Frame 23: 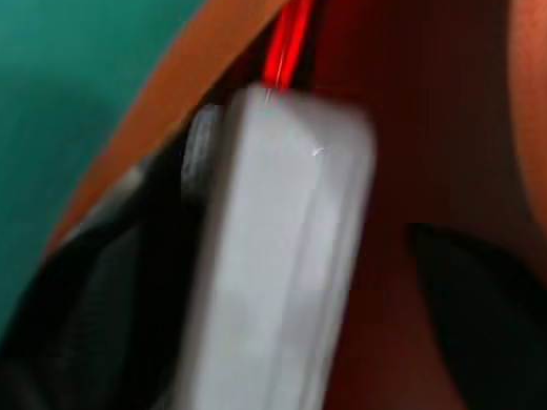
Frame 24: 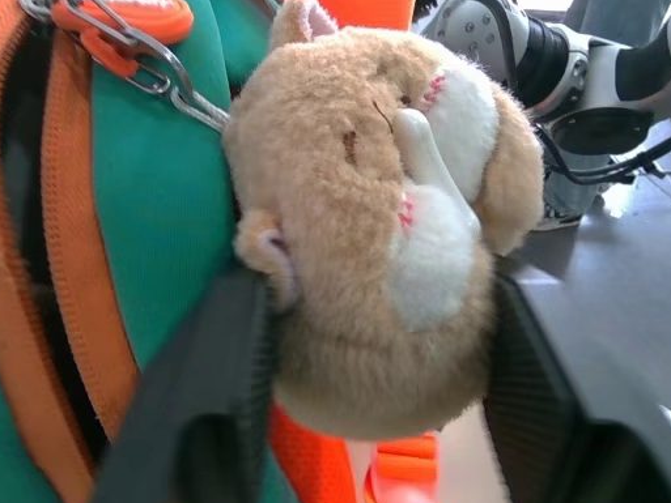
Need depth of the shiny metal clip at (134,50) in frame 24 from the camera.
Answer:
84 millimetres
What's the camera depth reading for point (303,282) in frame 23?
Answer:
83 millimetres
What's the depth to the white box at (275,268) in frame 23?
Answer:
81 millimetres
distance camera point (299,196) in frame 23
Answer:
80 millimetres
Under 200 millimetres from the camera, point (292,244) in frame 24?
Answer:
yes
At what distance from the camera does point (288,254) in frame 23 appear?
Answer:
81 millimetres
